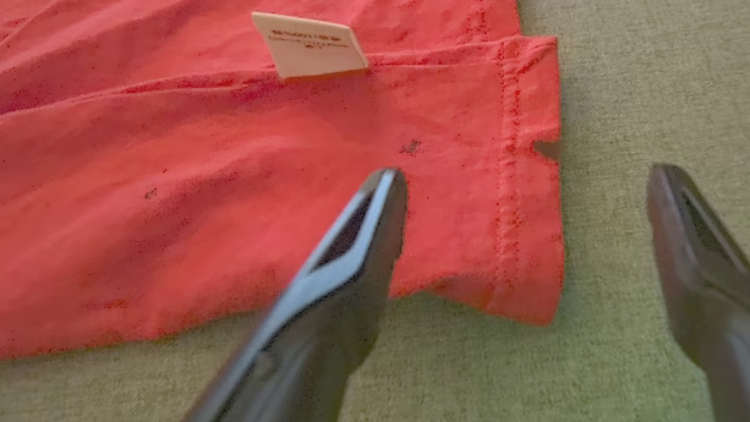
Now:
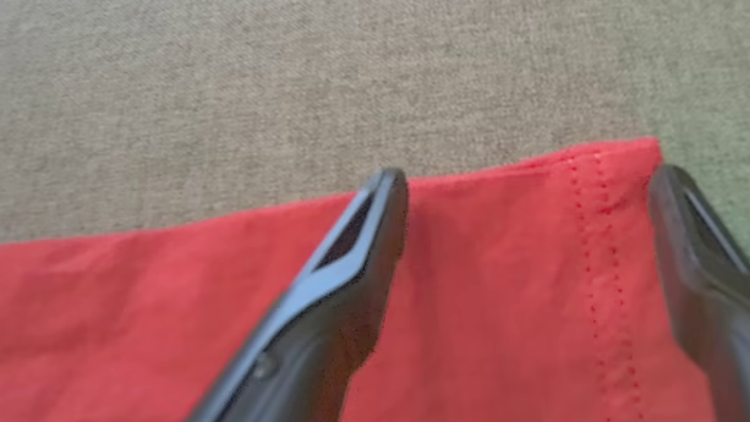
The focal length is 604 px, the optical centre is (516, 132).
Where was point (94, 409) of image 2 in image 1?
[255, 67]
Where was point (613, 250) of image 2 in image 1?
[530, 1]
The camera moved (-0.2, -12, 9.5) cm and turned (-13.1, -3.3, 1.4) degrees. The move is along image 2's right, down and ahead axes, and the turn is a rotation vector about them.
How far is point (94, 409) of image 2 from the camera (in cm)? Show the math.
Same point in image 1: (255, 67)
Lens distortion: too large to triangulate
Depth by eye ≈ 11.0 cm
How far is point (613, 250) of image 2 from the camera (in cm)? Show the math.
Same point in image 1: (530, 1)
Lens distortion: small
Corrected for the turn = (530, 1) rotated by (13.1, 3.3, -1.4) degrees = (562, -155)
Disparity in y = -155 - 250 = -405 px
Pixels from centre = -155 - 132 = -287 px
Depth = (focal length × move down - pixels from centre × move ahead) / disparity = (604 × (-12) - (-287) × 9.5) / (-405) = (-7248 - (-2726.5)) / (-405) = -4521.5 / (-405) = 11.2 cm
